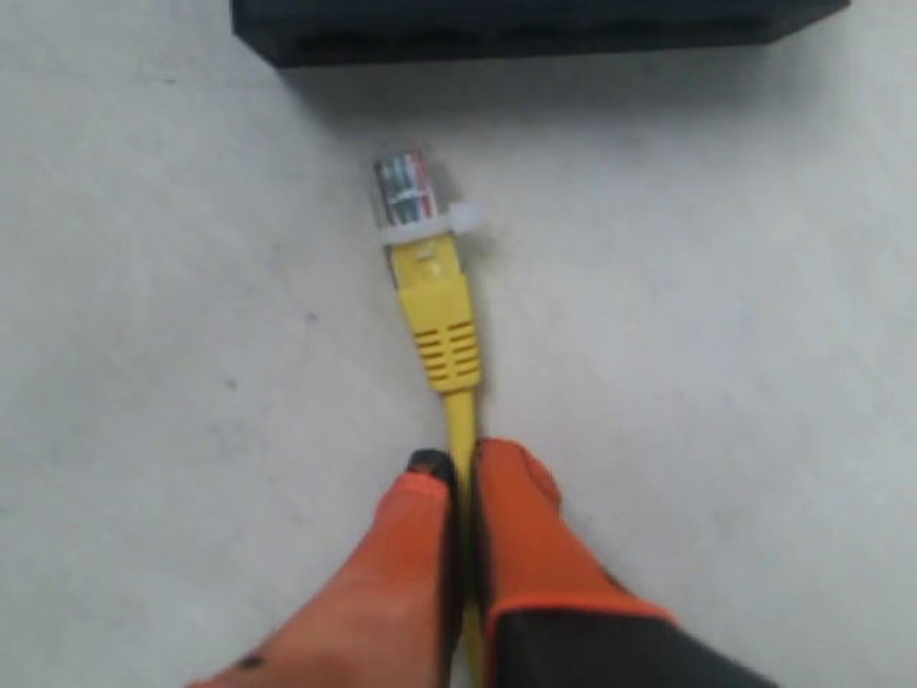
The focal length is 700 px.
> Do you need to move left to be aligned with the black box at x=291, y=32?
Yep
